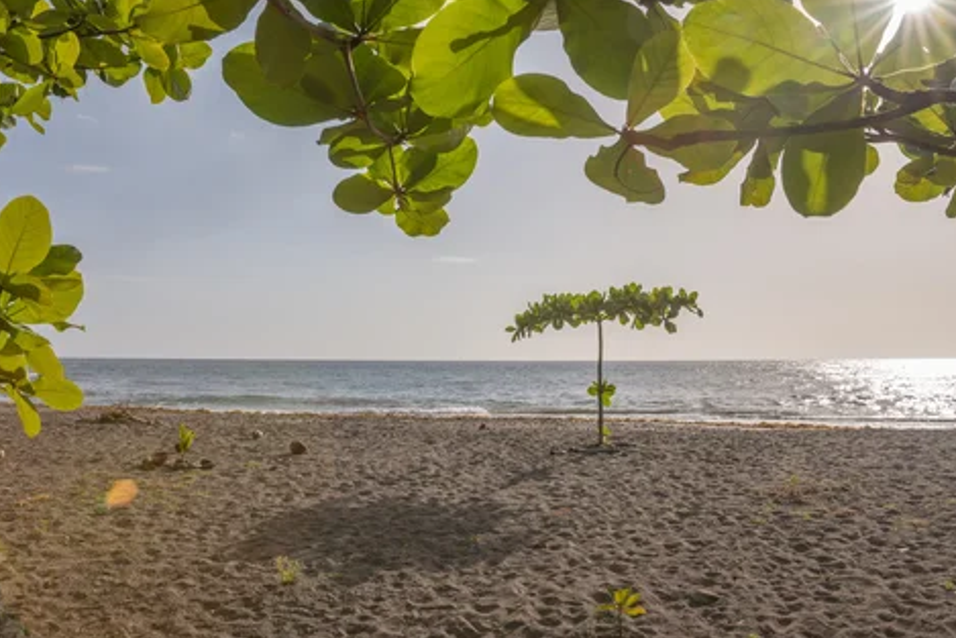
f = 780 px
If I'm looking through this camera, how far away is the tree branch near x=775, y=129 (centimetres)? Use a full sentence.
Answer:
From the viewpoint of this photo, the tree branch near x=775, y=129 is 87.1 cm away.
